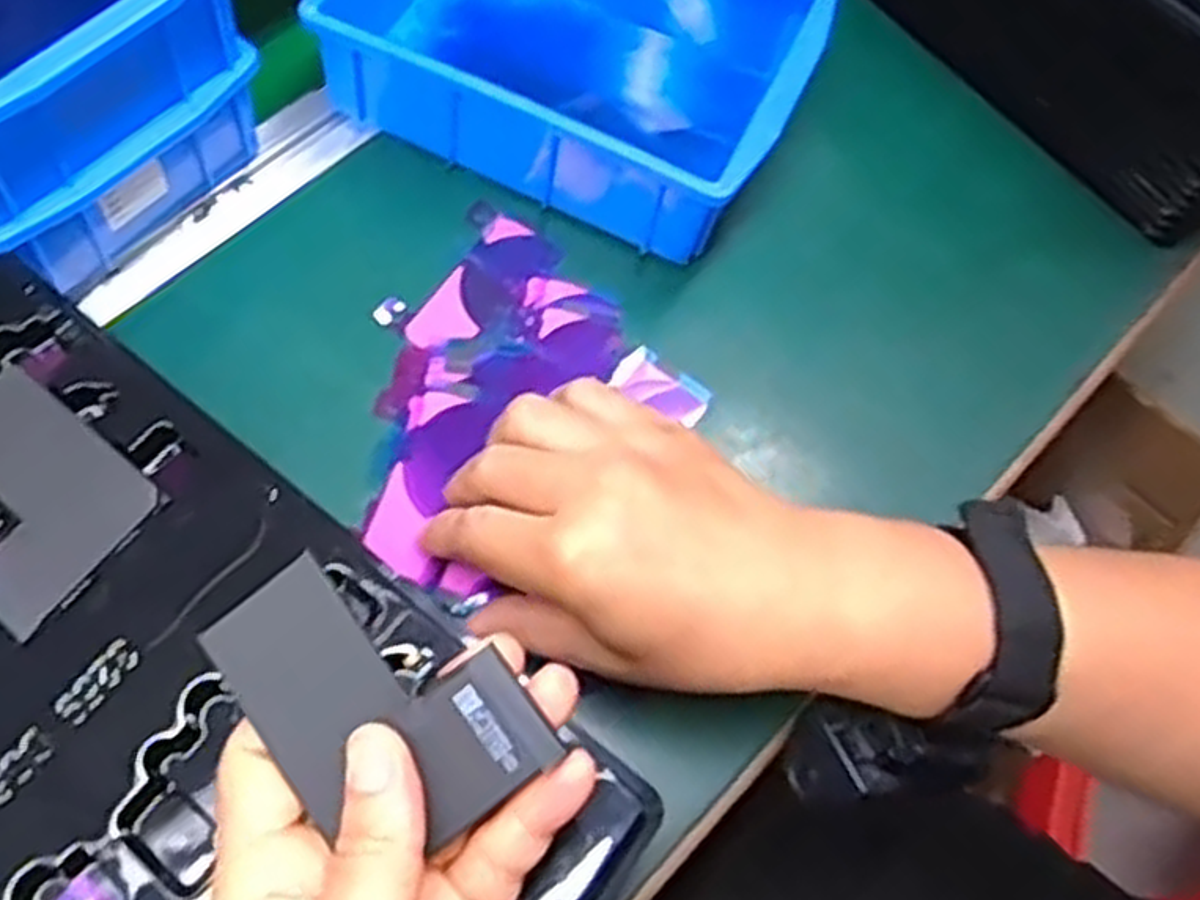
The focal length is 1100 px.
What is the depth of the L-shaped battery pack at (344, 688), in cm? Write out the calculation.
Edge pixels: (282, 570), (475, 828)
Actual span ≈ 8.0 cm
Apparent span = √((475 − 282)² + (828 − 570)²) = 322 px
Depth = focal length × actual span ÷ apparent span = 1100 × 8.0 ÷ 322 = 27.3 cm
